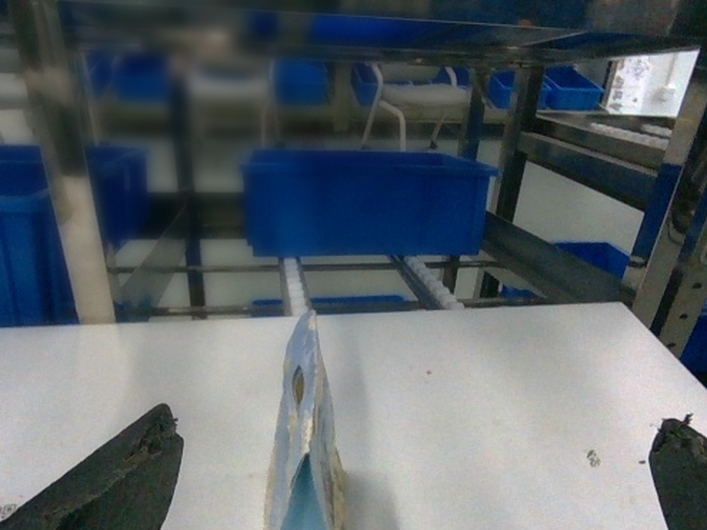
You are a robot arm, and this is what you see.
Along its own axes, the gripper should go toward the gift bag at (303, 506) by 4.5 cm to the left and 17.7 cm down.
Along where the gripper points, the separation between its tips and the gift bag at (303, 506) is 12.8 cm.
